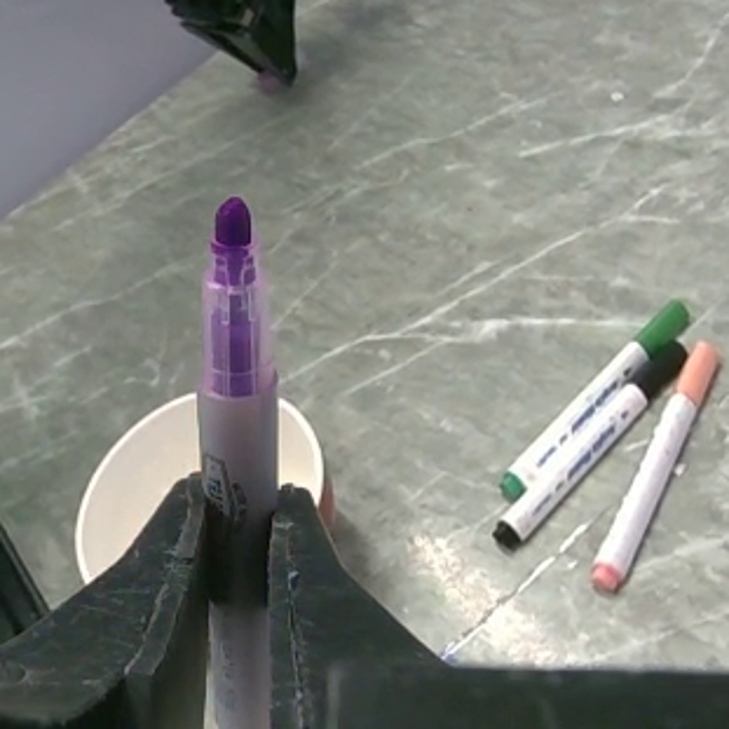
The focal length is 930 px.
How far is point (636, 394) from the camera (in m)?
0.41
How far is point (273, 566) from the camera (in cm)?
10.7
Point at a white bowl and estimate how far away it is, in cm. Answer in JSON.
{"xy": [155, 451], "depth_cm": 43.4}
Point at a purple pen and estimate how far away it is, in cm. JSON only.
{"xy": [240, 380], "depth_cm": 12.1}
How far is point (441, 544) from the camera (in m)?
0.41
